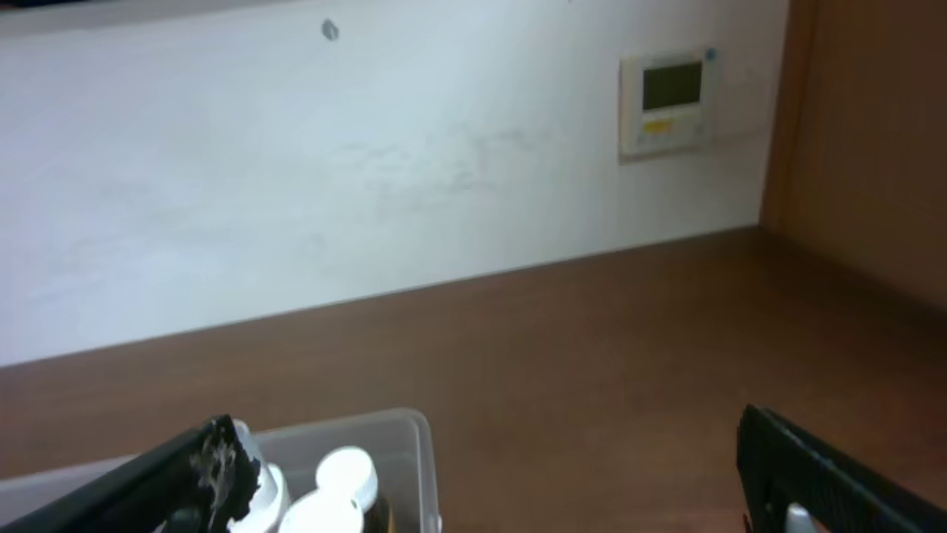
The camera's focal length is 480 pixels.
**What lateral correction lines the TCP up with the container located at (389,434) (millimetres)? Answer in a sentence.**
Laterally, the container located at (389,434) lies away from the gripper tips by 52 mm left.

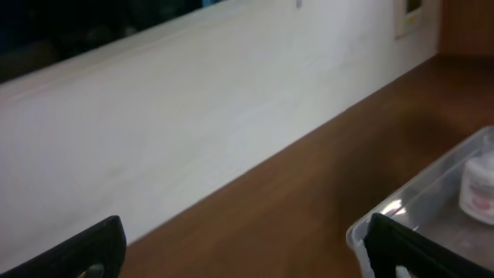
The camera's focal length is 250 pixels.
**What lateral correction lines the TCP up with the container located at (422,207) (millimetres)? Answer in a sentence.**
Laterally, the container located at (422,207) lies away from the gripper tips by 274 mm right.

